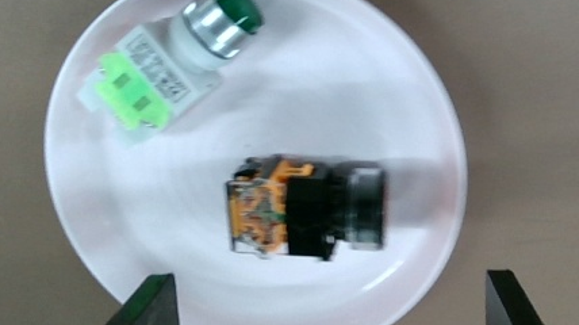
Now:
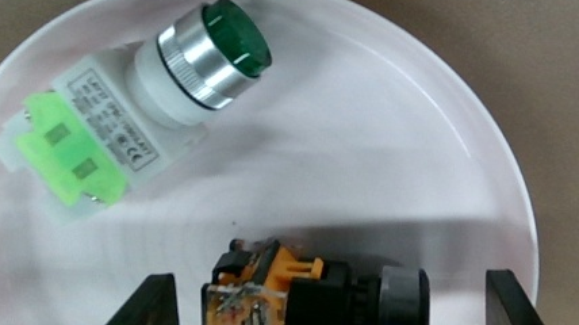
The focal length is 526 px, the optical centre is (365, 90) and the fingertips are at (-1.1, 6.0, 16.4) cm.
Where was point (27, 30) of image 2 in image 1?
[95, 13]
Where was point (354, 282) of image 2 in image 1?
[333, 179]
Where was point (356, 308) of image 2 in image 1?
[334, 194]
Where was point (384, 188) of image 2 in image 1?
[354, 114]
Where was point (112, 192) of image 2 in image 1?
[161, 119]
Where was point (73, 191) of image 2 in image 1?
[134, 120]
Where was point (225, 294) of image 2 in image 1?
[242, 186]
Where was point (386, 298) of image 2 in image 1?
[356, 188]
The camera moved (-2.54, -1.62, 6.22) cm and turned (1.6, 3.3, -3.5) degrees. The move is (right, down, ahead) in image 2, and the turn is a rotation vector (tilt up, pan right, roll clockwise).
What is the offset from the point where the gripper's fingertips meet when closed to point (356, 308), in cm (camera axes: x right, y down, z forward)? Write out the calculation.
In image 1: (334, 194)
Lens distortion: small
Without the rotation = (334, 194) rotated by (-1.6, -3.3, 3.5) degrees = (296, 207)
Shift in y = 207 − 308 = -101 px
Pixels from centre = 207 − 90 = 117 px
Depth = (focal length × move down − pixels from centre × move ahead) ÷ shift = (526 × (-1.62) − 117 × 6.22) ÷ (-101) = (-852.12 − 727.74) ÷ (-101) = -1579.86 ÷ (-101) = 15.6 cm
Right of the camera = (x − centre x) × depth ÷ focal length = (356 − 365) × 15.6 ÷ 526 = -0.3 cm
Down from the camera = (y − centre y) × depth ÷ focal length = (308 − 90) × 15.6 ÷ 526 = 6.5 cm
From the fingertips = (right, down, depth) − fingertips = (-0.3, 6.5, 15.6) − (-1.1, 6.0, 16.4) = (0.8, 0.5, -0.8) cm
Would the fingertips close on that exact spot? yes
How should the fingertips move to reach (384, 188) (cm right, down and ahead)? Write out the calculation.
In image 1: (354, 114)
Lens distortion: small
Without the rotation = (354, 114) rotated by (-1.6, -3.3, 3.5) degrees = (322, 127)
Shift in x = 322 − 384 = -62 px
Pixels from centre = 322 − 365 = -43 px
Depth = (focal length × move right − pixels from centre × move ahead) ÷ shift = (526 × (-2.54) − (-43) × 6.22) ÷ (-62) = (-1336.04 − (-267.46)) ÷ (-62) = -1068.58 ÷ (-62) = 17.2 cm
Right of the camera = (x − centre x) × depth ÷ focal length = (384 − 365) × 17.2 ÷ 526 = 0.6 cm
Down from the camera = (y − centre y) × depth ÷ focal length = (188 − 90) × 17.2 ÷ 526 = 3.2 cm
From the fingertips = (right, down, depth) − fingertips = (0.6, 3.2, 17.2) − (-1.1, 6.0, 16.4) = (1.7, -2.8, 0.8) cm
Would the fingertips close on that exact spot? no
